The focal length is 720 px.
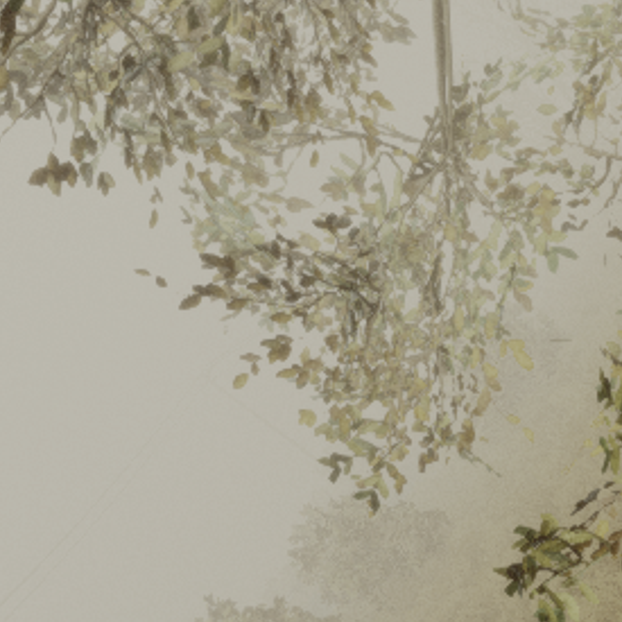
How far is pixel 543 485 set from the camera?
1177 centimetres

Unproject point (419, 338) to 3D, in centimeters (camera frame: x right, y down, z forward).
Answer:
(83, 24, 537)

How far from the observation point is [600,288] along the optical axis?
69.4 feet

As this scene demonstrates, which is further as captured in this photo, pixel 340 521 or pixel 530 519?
pixel 340 521

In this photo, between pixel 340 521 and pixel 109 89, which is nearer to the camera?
pixel 109 89

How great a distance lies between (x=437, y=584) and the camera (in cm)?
1213

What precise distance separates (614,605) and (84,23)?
6.53 meters

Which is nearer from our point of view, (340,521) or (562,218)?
(340,521)

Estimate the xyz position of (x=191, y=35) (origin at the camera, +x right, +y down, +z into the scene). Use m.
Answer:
(-0.40, -0.94, 2.94)

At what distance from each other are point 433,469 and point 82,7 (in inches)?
950

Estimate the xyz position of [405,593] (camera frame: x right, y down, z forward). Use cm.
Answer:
(200, 593, 1416)

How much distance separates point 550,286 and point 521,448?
1816 cm

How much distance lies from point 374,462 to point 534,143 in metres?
32.4

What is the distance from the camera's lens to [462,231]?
453 cm

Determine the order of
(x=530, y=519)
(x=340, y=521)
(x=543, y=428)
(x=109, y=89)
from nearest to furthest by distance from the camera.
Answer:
(x=109, y=89) < (x=530, y=519) < (x=543, y=428) < (x=340, y=521)

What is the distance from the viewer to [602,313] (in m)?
18.1

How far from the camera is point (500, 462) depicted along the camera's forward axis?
49.1 ft

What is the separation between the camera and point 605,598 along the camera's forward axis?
6486 mm

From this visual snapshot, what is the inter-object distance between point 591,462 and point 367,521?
247 inches

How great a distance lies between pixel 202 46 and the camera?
3239mm

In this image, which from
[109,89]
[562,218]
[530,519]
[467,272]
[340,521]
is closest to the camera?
[109,89]

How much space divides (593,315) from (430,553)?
7.41m

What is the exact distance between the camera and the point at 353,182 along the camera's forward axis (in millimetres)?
4670
